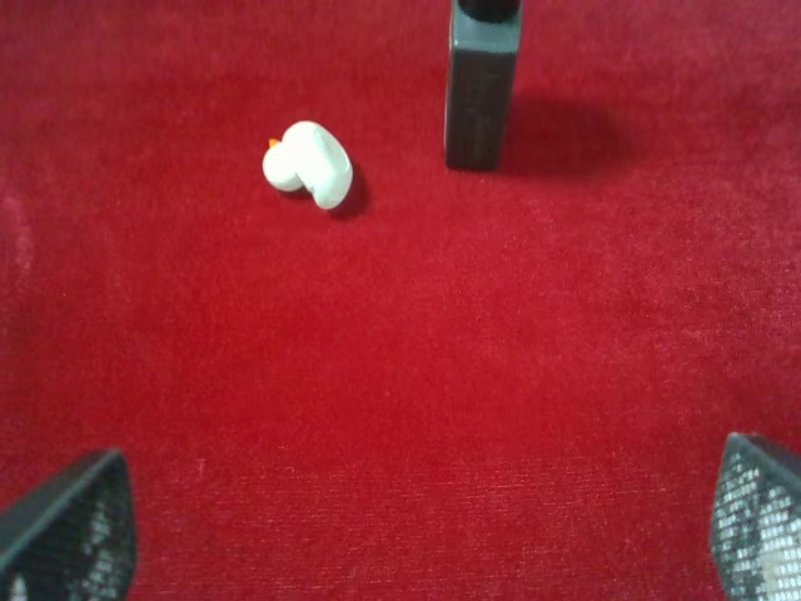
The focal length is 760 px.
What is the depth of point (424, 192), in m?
0.463
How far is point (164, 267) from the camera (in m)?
0.441
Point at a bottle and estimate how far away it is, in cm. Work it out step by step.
Position in the image: (484, 25)
Endpoints: (448, 82), (512, 85)
Size in the image = √((512 − 448)² + (85 − 82)²) = 64 px
Actual size ≈ 3.3 cm
Depth = focal length × actual size / size in the image = 760 × 3.3 / 64 = 39.2 cm
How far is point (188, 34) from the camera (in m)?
0.521
